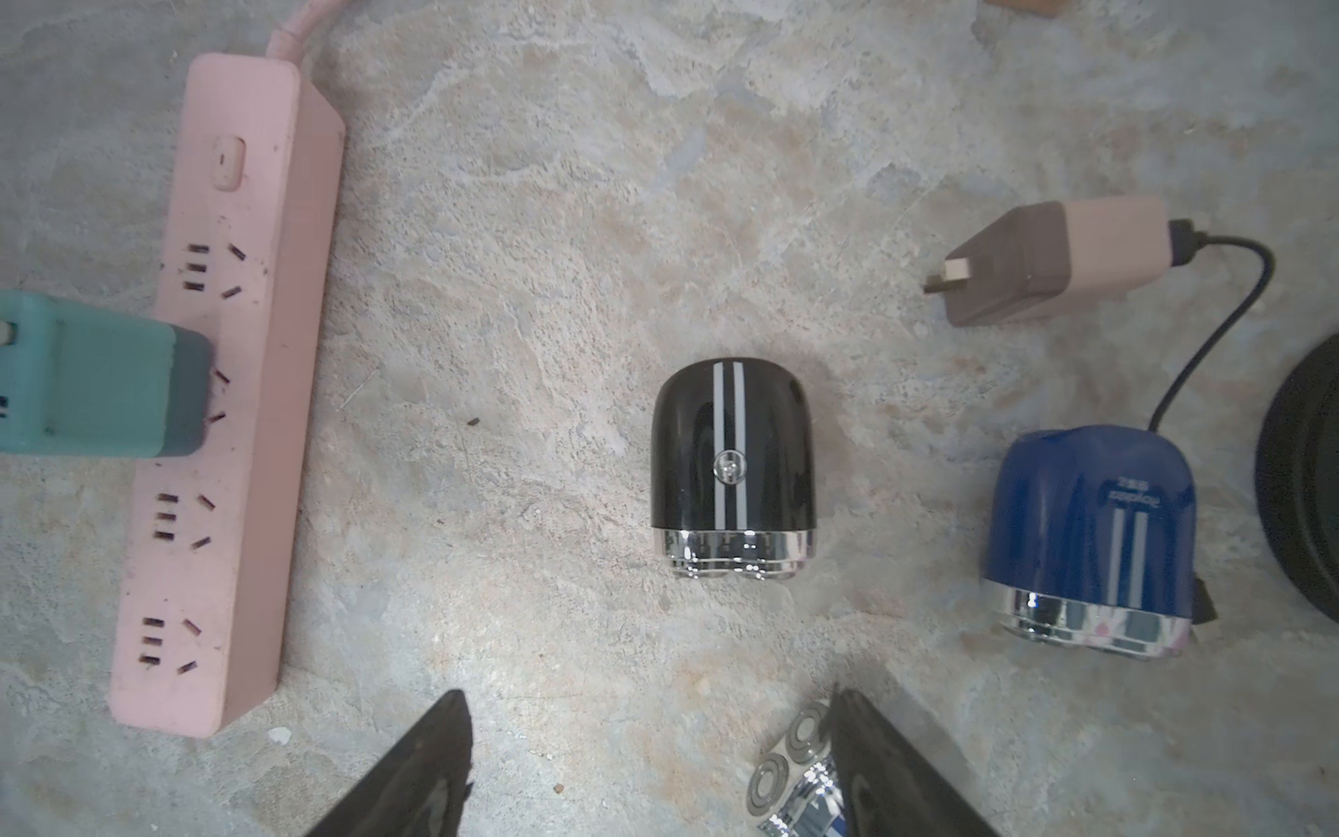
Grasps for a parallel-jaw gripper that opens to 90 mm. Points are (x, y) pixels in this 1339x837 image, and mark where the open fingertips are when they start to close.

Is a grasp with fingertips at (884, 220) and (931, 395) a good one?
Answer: No

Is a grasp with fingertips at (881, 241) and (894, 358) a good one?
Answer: No

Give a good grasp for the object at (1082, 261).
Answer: [[999, 209], [1013, 351]]

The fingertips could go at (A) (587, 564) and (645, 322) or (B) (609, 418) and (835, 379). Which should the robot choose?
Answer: B

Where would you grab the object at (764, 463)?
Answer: [[625, 466], [831, 466]]

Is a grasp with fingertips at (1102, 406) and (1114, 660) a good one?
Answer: Yes

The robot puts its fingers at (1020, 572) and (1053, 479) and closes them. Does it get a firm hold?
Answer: No

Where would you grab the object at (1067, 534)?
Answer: [[1035, 654], [1082, 407]]

